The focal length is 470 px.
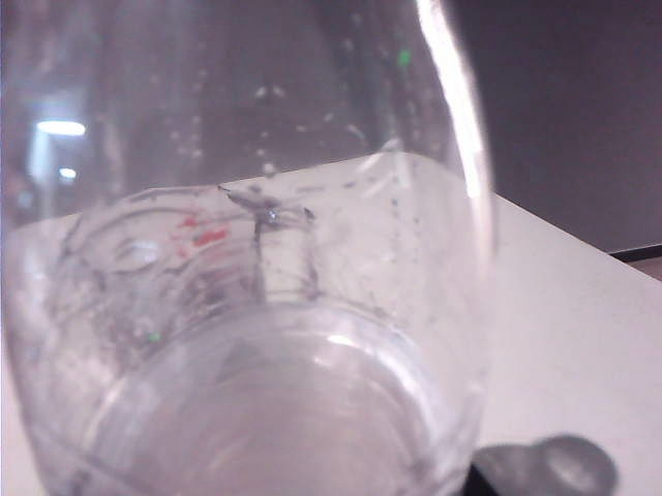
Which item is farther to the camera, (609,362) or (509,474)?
(609,362)

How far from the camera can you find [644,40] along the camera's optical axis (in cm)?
125.9

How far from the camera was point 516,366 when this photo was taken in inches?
10.81

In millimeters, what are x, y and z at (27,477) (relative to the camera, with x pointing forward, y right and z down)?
(211, -139, 104)

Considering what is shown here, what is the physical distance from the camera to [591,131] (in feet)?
4.491

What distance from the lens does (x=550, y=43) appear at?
3.902 ft

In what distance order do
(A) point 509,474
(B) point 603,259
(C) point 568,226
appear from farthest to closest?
(C) point 568,226 → (B) point 603,259 → (A) point 509,474

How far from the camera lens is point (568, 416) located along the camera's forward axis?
243 millimetres

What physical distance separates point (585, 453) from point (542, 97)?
1.231 m

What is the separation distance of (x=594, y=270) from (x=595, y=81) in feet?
3.770

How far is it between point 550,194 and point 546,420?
4.433ft

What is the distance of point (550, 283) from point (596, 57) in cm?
116.7

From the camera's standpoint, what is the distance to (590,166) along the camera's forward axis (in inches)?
56.58

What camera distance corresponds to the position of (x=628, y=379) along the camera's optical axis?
266 mm

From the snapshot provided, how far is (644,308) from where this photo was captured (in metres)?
0.323

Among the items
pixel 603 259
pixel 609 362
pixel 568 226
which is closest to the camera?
pixel 609 362

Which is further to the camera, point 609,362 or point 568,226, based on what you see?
point 568,226

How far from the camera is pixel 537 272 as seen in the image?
360 millimetres

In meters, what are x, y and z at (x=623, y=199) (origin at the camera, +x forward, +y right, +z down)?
(1.550, 0.939, -0.153)

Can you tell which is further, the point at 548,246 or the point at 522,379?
the point at 548,246

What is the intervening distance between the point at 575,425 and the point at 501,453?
4.6 cm

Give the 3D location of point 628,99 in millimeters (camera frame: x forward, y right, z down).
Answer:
(1346, 831, -419)

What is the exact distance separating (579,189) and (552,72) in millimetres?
413
